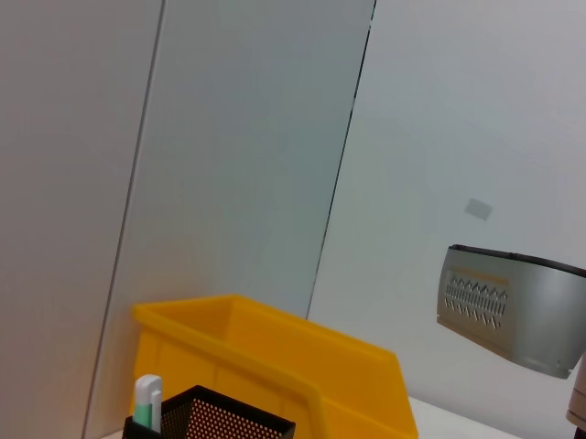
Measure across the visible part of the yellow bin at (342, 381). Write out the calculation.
Actual size ~ 23.6 cm
Edge pixels: (141, 328), (410, 410)
Size in pixels = sqrt((410 - 141)**2 + (410 - 328)**2) = 281 px
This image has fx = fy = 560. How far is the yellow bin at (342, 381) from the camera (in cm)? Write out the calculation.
Depth = focal length * actual size / size in pixels = 560 * 23.6 / 281 = 47.0 cm
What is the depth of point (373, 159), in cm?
78.5
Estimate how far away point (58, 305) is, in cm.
41.2
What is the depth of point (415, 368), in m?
0.765
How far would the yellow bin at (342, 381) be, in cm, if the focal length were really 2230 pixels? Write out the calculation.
Depth = focal length * actual size / size in pixels = 2230 * 23.6 / 281 = 187.3 cm
